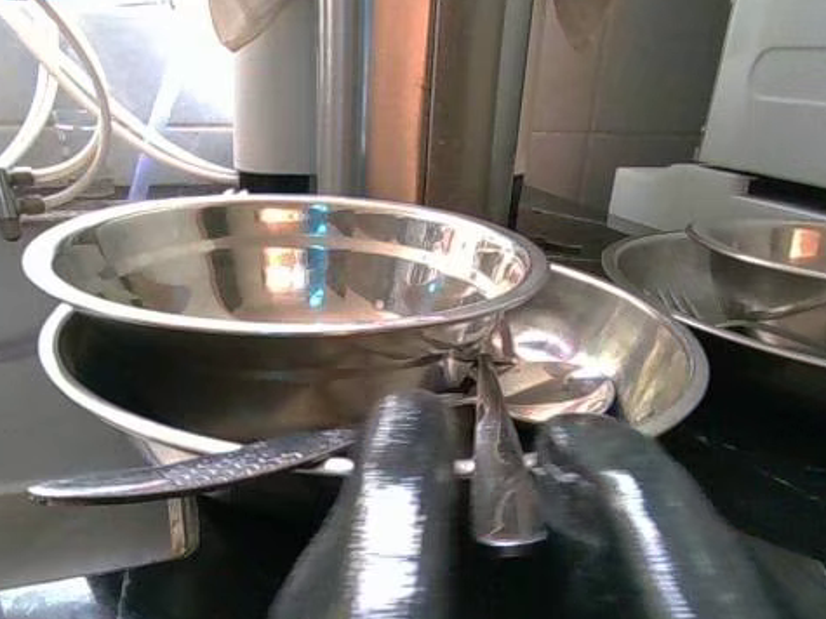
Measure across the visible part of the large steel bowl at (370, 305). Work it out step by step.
True size ≈ 10.4 cm
Edges: (113, 326), (535, 292)
Size in the image = √((535 - 113)² + (326 - 292)²) = 423 px
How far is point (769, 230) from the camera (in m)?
0.307
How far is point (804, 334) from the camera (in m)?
0.253
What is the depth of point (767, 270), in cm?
25.0
